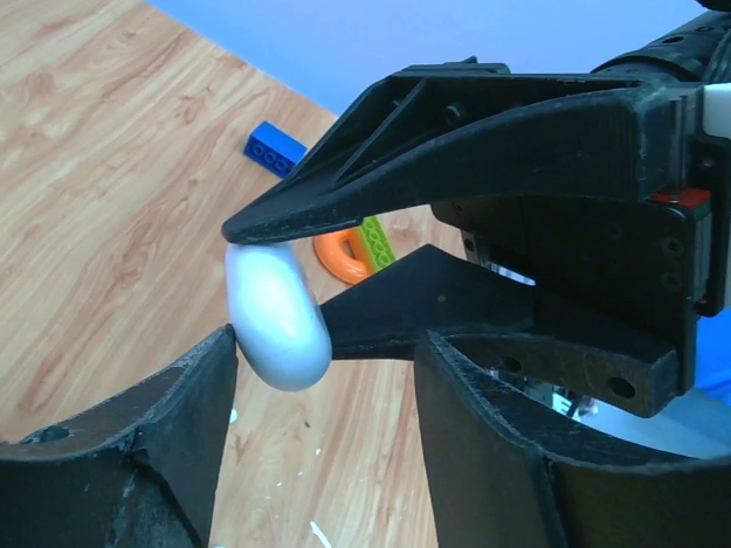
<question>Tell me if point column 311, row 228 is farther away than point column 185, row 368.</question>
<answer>Yes</answer>
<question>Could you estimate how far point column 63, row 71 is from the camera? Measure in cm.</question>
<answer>54.9 cm</answer>
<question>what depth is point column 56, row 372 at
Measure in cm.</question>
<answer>37.7 cm</answer>
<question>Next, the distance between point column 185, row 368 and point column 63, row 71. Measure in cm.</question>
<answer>59.4 cm</answer>
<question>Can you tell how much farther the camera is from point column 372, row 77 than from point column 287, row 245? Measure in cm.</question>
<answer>59.0 cm</answer>
